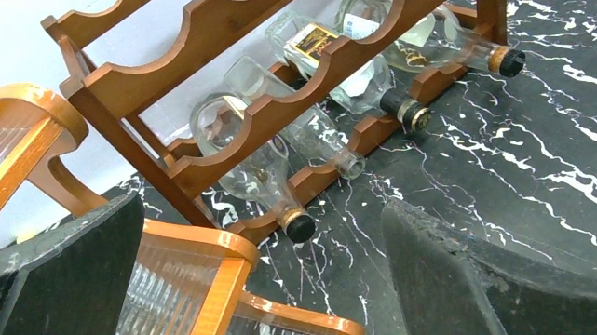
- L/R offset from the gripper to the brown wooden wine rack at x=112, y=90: 0.107 m left
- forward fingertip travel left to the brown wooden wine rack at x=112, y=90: 0.139 m
